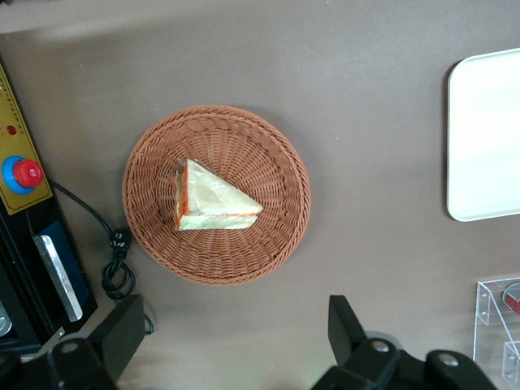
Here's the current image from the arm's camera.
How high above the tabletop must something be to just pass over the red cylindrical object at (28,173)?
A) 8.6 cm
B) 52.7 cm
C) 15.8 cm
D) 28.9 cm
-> A
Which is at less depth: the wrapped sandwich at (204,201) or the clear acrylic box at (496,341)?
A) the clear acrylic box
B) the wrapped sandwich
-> B
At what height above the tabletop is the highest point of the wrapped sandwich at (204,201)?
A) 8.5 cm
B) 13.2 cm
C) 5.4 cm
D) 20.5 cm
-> B
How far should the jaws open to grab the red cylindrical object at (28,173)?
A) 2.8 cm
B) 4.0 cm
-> B
